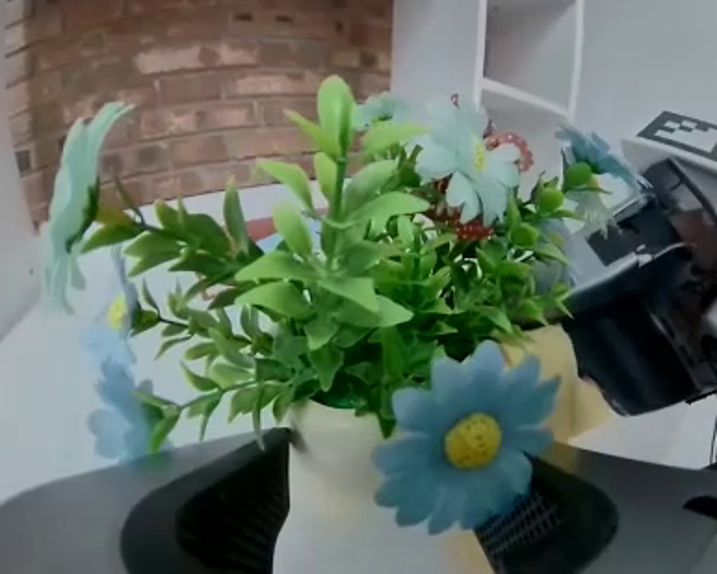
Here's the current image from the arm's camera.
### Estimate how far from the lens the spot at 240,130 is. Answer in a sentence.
Measured from the camera, the spot at 240,130 is 49.4 cm away.

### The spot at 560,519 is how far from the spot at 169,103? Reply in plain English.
Straight-line distance, the spot at 169,103 to the spot at 560,519: 66.9 cm.

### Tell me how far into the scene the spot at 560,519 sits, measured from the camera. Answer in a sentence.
The camera sees the spot at 560,519 at a depth of 4.3 cm.

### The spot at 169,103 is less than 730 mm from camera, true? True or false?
True.

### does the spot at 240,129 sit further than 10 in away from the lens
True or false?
True.

